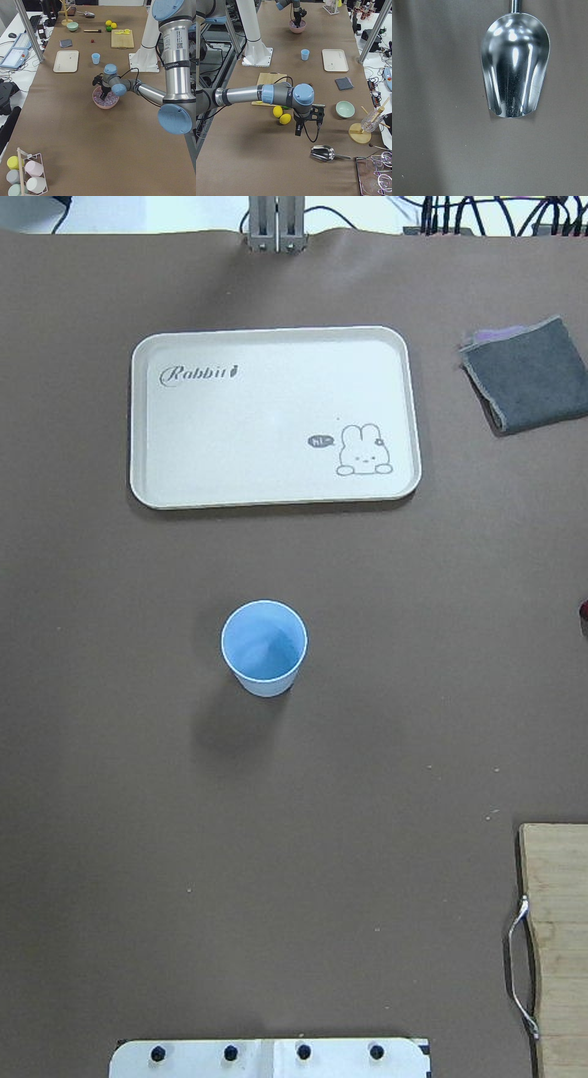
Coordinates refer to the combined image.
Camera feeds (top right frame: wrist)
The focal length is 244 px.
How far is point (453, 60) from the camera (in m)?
0.384
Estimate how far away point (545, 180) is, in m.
0.381
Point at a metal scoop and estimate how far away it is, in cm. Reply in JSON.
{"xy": [517, 63], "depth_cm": 35.1}
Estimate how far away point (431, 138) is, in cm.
38.9
